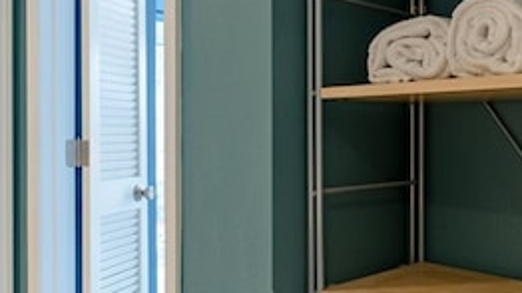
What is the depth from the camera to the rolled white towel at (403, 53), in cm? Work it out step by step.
Opposite edges: (367, 49), (448, 49)
Actual size parallel to the image plane ≈ 15.0 cm
Size in the image = 448 - 367 = 81 px
Focal length ≈ 580 px
Distance = focal length · actual size / size in the image = 580 · 15.0 / 81 = 107.4 cm
